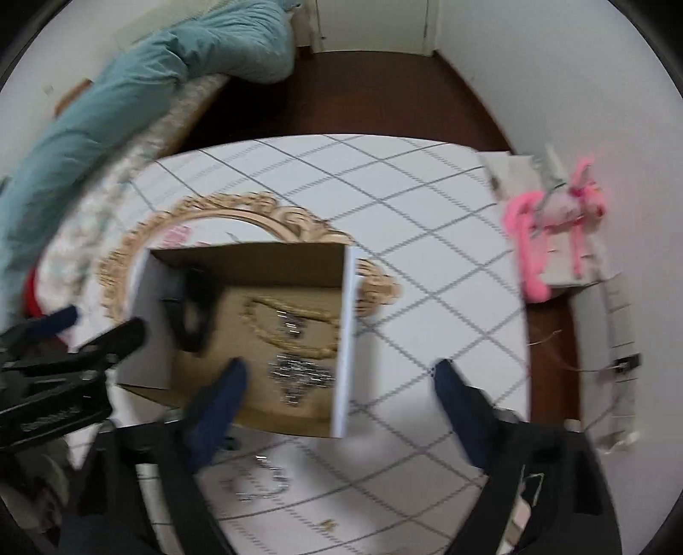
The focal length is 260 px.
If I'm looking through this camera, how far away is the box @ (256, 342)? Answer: Around 21.9 centimetres.
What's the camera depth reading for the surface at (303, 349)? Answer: Around 21.0 centimetres.
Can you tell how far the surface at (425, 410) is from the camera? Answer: Around 19.3 centimetres.
